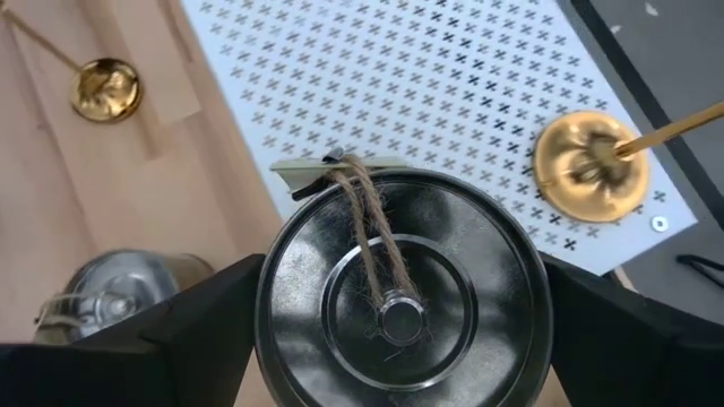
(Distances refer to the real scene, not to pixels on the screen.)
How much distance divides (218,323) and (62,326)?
0.226 m

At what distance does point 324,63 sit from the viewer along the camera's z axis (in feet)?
0.737

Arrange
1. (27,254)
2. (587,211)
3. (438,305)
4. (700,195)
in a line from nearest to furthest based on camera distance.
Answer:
(438,305) → (587,211) → (27,254) → (700,195)

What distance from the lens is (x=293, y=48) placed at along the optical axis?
226 mm

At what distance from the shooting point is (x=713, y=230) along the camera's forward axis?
1.240 meters

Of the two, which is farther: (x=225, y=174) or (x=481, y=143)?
(x=225, y=174)

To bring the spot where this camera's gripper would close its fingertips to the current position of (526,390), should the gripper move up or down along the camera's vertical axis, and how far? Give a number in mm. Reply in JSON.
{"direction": "down", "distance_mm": 26}

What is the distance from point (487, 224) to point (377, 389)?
0.050 m

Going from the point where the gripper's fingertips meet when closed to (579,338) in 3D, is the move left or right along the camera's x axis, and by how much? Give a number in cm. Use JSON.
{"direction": "right", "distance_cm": 3.8}

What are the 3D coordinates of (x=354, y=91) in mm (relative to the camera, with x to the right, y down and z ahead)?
(-3, -70, 222)

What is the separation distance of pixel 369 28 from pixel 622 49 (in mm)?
1553

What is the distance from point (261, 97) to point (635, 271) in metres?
1.412

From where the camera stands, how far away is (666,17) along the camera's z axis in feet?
4.521

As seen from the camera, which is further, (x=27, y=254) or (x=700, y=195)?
(x=700, y=195)

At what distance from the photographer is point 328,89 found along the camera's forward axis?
0.222m

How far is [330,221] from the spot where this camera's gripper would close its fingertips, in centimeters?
2.6

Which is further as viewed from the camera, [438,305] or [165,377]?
[438,305]

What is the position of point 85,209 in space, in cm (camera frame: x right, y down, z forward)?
(-25.1, 0.3, 33.4)

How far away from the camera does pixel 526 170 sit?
0.217 m

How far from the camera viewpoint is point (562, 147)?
21.0 centimetres

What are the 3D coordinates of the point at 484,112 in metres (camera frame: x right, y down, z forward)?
(0.077, -0.057, 0.223)

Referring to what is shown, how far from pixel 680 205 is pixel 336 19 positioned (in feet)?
0.774

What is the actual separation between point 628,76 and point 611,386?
1.647 meters

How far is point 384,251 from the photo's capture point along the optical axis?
9.4 cm

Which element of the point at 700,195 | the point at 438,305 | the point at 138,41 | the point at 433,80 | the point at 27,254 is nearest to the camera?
the point at 438,305

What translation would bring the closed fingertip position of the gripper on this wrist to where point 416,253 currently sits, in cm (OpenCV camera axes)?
(0.4, -0.6, -1.4)

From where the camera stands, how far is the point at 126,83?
1.144ft
